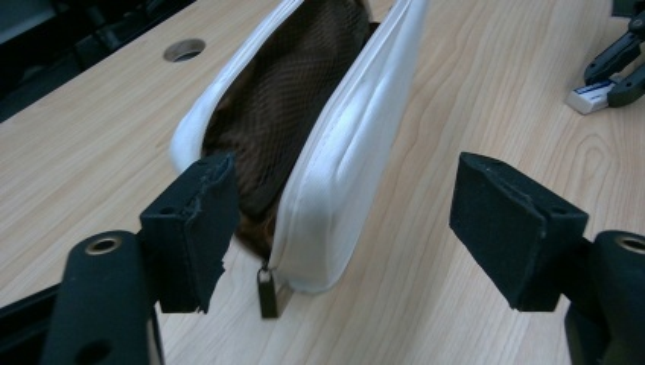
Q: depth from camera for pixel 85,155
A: 28.3 centimeters.
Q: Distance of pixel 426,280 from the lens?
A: 18.4 centimeters.
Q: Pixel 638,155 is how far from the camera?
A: 22.0 centimeters.
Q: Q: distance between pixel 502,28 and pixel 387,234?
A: 27.1 centimeters.
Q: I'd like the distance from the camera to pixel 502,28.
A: 33.3 centimeters.
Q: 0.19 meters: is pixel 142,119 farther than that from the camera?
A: Yes.
